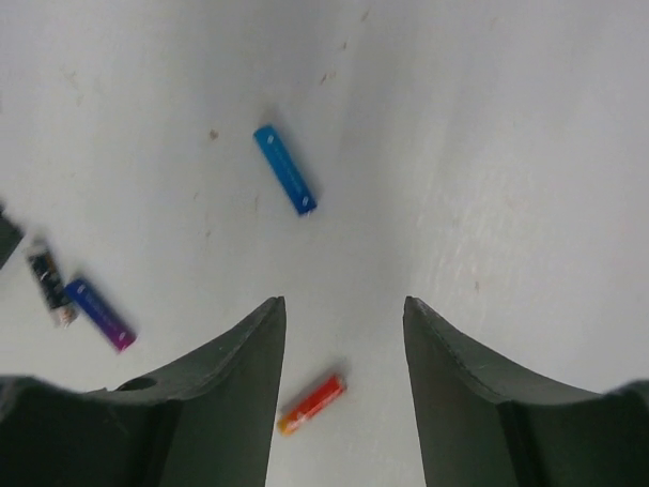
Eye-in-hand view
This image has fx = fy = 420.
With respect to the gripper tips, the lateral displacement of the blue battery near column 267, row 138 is 1.3 inches to the left.
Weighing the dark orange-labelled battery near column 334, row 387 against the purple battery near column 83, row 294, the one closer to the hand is the dark orange-labelled battery.
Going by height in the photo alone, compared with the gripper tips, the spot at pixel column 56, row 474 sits lower.
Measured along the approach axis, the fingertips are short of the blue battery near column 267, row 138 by 3.1 inches.
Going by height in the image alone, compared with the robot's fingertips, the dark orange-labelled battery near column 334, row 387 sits lower.
